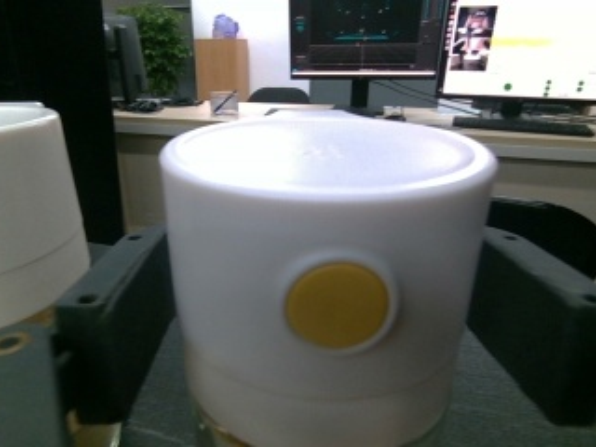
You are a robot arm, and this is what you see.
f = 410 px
1. I'd like the distance from the camera to the spot at pixel column 60, row 81.
Options: 2.15 m | 1.24 m
1.24 m
2. Of the spot at pixel column 414, row 81 and the spot at pixel column 585, row 166, which one is farther from the camera?
Options: the spot at pixel column 414, row 81 | the spot at pixel column 585, row 166
the spot at pixel column 414, row 81
3. Given the spot at pixel column 151, row 19 and the spot at pixel column 371, row 51, return the one closer to the camera.
Options: the spot at pixel column 371, row 51 | the spot at pixel column 151, row 19
the spot at pixel column 371, row 51
4. Camera distance of the spot at pixel column 360, row 66?
Options: 4.64 m | 1.65 m | 2.77 m
1.65 m
5. what depth is the spot at pixel column 256, row 107 at
Options: 1.14 m | 1.89 m
1.89 m
6. Distance, the spot at pixel column 256, row 107 to the spot at pixel column 414, row 81?
Options: 0.35 m | 0.72 m | 0.50 m | 0.24 m
0.72 m
